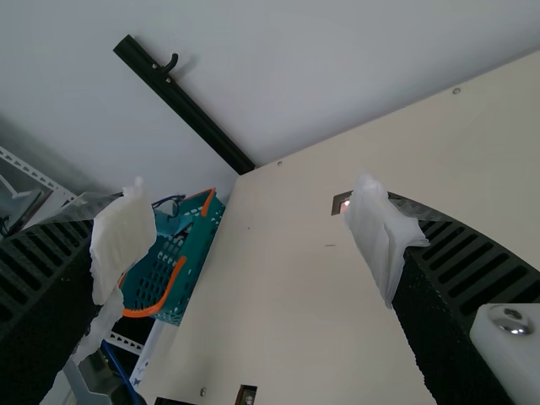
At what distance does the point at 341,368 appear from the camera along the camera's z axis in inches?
17.81

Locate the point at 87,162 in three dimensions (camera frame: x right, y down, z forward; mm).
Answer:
(-684, -148, 1228)

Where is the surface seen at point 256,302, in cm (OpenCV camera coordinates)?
(-2.8, 19.2, 63.5)

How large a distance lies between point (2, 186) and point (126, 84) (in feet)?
2.34

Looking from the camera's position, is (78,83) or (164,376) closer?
(164,376)

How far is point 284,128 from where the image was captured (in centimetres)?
88.5

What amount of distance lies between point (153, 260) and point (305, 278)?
1.945ft

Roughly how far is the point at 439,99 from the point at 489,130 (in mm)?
151

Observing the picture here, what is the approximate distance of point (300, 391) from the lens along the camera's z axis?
0.47 meters

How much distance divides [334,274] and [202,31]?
1.954 feet

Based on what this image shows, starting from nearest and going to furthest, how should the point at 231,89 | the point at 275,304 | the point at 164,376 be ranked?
the point at 275,304, the point at 164,376, the point at 231,89

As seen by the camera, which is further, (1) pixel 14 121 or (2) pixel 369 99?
(1) pixel 14 121

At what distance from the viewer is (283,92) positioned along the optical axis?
0.80 metres

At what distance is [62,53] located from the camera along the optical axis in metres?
0.87

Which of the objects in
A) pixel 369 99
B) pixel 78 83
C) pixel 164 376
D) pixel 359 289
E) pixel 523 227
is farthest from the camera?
pixel 78 83

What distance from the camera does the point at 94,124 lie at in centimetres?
105.4

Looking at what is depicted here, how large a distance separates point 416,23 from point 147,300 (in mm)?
950

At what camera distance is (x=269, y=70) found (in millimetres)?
769

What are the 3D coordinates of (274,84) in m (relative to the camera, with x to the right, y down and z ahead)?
(0.009, -0.282, 0.794)

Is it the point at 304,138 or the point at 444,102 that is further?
the point at 304,138

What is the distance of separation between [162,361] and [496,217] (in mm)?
812

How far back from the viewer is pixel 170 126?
3.208 feet

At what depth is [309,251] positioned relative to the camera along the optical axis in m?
0.63
